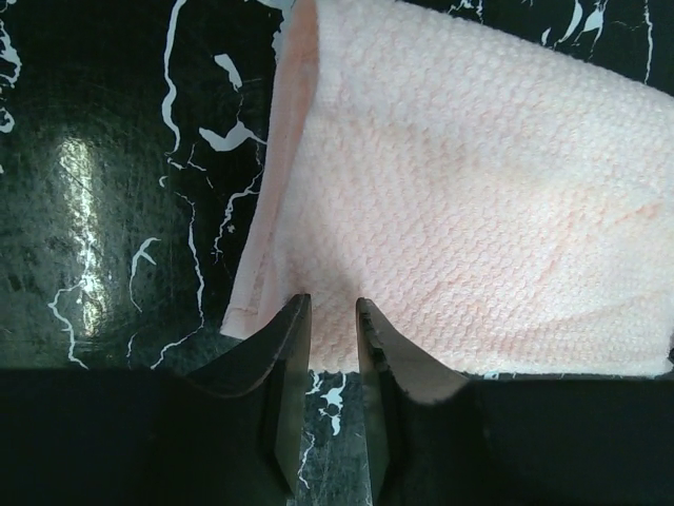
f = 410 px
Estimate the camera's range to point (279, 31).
5 in
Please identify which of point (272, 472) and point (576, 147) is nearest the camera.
point (272, 472)
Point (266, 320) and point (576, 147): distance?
5 in
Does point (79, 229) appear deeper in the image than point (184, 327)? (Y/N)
N
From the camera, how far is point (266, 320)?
6 in
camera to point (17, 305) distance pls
5 in
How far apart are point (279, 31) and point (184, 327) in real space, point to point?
4 in
